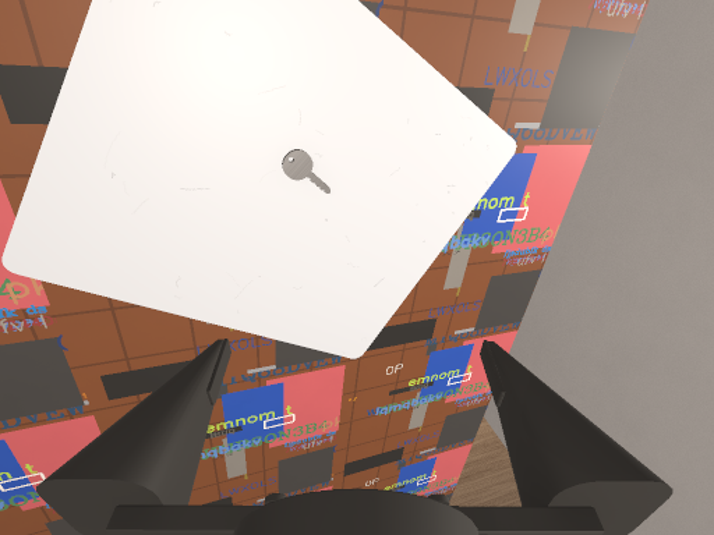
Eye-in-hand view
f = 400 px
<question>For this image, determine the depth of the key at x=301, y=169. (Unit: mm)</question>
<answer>I'd estimate 293 mm.</answer>
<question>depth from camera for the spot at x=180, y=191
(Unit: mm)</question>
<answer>It's about 275 mm away.</answer>
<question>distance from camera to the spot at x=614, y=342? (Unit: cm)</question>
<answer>Around 64.0 cm.</answer>
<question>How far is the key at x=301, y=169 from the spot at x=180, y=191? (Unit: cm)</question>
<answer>Approximately 8.5 cm.</answer>
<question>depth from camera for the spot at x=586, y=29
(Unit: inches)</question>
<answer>I'd estimate 12.4 in.</answer>
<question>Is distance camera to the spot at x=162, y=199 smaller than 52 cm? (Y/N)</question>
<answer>Y.</answer>
